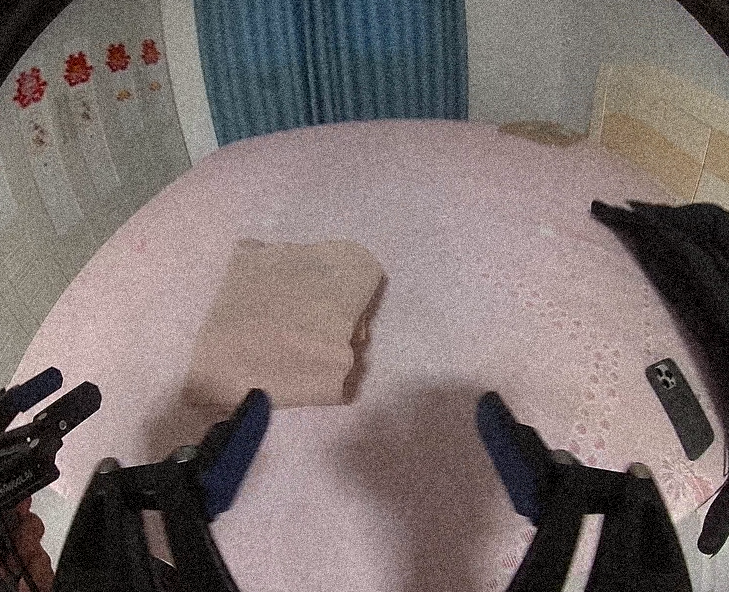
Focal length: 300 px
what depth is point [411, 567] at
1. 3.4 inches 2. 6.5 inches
2. 6.5 inches
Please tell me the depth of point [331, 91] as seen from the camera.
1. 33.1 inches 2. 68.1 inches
2. 68.1 inches
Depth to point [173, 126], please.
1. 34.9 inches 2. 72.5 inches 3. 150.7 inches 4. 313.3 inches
2. 72.5 inches
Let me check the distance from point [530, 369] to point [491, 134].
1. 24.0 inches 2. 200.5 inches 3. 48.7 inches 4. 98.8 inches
3. 48.7 inches
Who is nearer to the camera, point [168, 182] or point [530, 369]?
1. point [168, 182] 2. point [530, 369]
2. point [530, 369]
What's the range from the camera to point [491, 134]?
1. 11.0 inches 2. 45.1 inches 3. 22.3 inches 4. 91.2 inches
2. 45.1 inches
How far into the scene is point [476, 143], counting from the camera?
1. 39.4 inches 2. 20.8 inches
1. 39.4 inches
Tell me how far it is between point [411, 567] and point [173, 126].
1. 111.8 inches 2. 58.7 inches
1. 111.8 inches
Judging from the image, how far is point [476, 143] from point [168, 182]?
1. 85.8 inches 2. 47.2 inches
1. 85.8 inches
